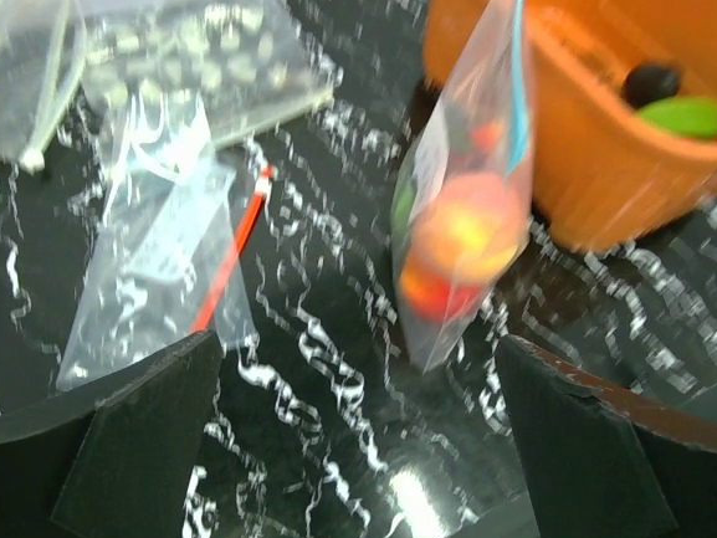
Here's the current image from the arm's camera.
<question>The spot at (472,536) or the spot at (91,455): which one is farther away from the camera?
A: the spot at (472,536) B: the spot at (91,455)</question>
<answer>A</answer>
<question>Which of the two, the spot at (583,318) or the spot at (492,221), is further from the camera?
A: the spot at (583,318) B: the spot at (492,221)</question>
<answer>A</answer>
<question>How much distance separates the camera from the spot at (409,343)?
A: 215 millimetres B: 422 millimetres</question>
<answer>B</answer>
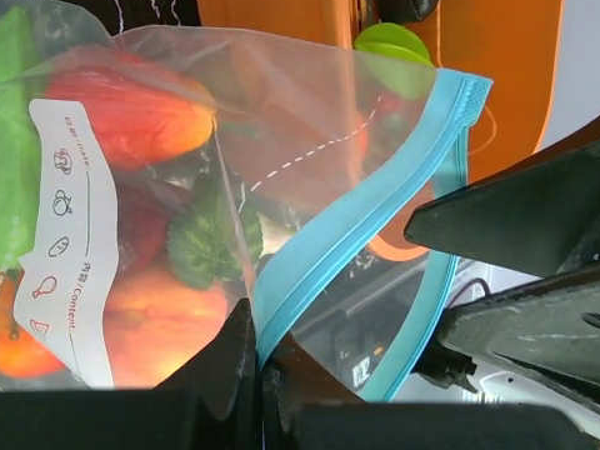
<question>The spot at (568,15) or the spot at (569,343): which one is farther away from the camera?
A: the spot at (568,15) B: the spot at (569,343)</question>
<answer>A</answer>
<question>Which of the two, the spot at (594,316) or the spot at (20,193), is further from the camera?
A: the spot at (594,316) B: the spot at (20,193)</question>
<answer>B</answer>
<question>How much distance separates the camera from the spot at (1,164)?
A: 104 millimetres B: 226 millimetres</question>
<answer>B</answer>
